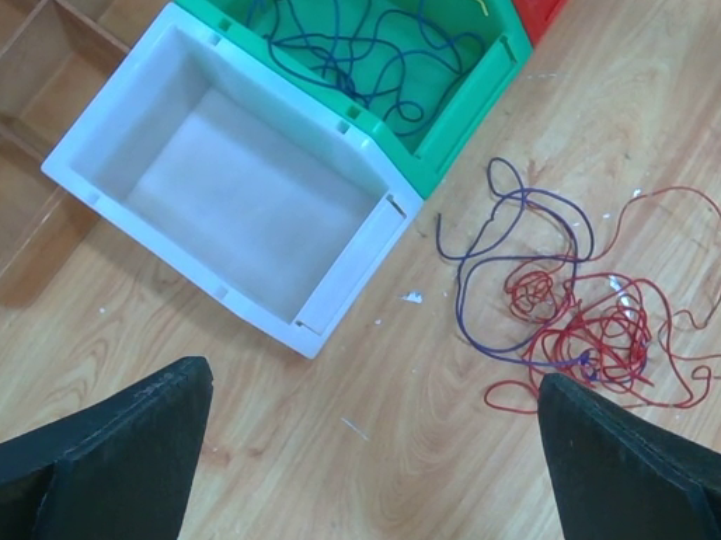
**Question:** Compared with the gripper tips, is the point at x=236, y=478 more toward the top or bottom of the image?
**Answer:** bottom

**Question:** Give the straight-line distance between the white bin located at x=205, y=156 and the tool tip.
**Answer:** 12.1 in

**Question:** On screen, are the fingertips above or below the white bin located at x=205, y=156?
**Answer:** below

